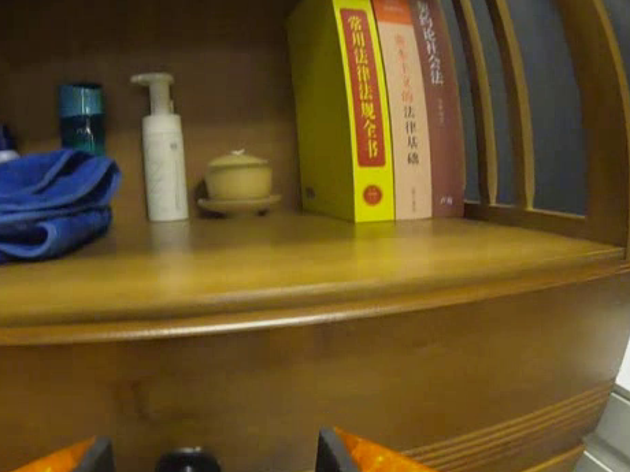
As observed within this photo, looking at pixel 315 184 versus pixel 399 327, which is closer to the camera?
pixel 399 327

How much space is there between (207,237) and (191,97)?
29.4 centimetres

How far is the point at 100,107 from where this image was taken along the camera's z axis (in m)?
0.47

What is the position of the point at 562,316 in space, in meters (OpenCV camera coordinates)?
(0.142, 0.047, 0.222)

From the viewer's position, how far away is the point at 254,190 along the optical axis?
48.4 cm

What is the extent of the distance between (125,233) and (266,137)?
0.828ft

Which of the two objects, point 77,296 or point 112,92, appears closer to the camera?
point 77,296

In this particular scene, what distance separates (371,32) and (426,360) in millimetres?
342

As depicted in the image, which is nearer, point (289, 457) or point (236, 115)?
point (289, 457)

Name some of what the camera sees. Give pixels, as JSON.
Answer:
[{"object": "countertop", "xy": [204, 270]}]

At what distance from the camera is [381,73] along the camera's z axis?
0.39 m

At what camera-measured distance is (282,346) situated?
174mm

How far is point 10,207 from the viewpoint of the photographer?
253 mm

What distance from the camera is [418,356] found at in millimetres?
194

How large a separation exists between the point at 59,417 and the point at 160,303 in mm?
74

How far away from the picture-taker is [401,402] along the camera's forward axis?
19.5 cm

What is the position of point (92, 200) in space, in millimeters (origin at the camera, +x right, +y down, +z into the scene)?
(-178, -36, 331)

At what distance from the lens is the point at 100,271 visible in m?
0.22
